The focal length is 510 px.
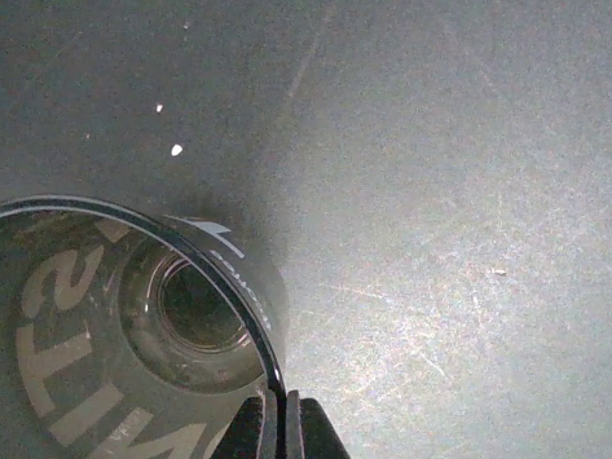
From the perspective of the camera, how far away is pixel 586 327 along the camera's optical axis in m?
0.209

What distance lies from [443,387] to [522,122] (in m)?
0.111

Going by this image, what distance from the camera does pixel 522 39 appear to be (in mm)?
191

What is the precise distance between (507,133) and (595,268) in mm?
65

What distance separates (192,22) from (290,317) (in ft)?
0.399

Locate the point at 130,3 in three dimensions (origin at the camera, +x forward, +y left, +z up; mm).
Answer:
(190, 67, 85)

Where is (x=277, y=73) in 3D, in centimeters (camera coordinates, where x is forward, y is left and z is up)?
(19.4, 1.1, 5.9)

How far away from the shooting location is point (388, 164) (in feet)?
0.654

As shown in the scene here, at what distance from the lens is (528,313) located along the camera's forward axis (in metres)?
0.209

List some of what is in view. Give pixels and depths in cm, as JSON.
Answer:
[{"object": "upturned black lid", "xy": [58, 376], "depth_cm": 14.5}]

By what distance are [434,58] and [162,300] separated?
0.443 feet

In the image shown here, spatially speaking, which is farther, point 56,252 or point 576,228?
point 576,228

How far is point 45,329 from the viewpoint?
14.5 centimetres

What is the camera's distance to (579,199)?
201mm

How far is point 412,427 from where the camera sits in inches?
8.58

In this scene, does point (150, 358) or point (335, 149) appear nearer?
point (150, 358)

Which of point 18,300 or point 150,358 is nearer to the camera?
point 18,300

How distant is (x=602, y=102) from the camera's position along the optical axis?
19.5cm
